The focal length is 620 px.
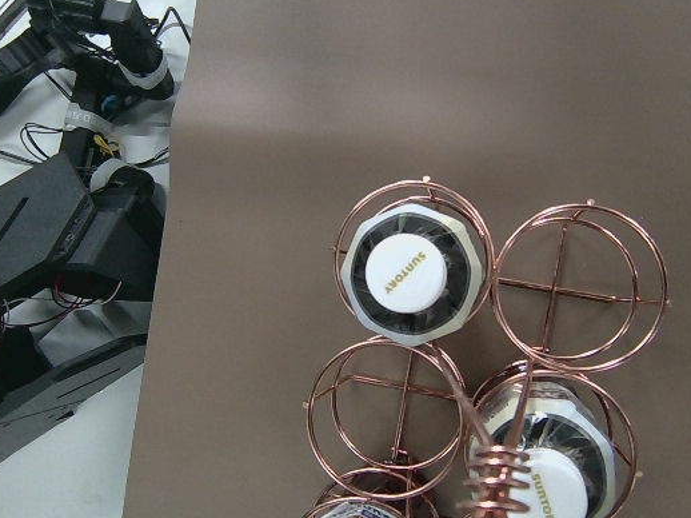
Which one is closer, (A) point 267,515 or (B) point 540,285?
(B) point 540,285

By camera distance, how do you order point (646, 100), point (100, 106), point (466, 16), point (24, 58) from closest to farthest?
point (646, 100), point (466, 16), point (24, 58), point (100, 106)

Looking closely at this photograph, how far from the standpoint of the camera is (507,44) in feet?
1.44

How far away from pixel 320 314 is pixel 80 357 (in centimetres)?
17.5

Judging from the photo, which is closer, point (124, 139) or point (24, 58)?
point (24, 58)

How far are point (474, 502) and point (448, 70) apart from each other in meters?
0.33

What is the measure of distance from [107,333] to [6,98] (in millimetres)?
252

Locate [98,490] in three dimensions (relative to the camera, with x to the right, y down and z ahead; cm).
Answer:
(-23.1, 21.6, 58.1)

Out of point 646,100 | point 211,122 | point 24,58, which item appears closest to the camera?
point 646,100

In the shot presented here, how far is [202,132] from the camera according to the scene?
481 mm

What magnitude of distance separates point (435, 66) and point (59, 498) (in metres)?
0.52

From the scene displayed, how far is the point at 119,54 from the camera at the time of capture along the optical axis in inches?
20.83

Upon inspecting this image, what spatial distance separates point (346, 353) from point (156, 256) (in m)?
0.19

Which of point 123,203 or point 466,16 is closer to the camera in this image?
point 466,16

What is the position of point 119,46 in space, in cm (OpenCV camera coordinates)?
(-18.5, -17.5, 52.0)

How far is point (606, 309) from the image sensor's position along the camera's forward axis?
41.6 centimetres

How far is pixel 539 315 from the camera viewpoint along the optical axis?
425mm

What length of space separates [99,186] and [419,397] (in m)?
0.34

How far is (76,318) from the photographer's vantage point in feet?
1.91

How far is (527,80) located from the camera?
1.429ft

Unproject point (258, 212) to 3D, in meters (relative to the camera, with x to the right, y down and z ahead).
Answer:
(-0.065, -0.034, 0.469)

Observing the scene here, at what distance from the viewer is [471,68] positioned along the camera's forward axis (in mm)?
444

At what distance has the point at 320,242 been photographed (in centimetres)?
45.8
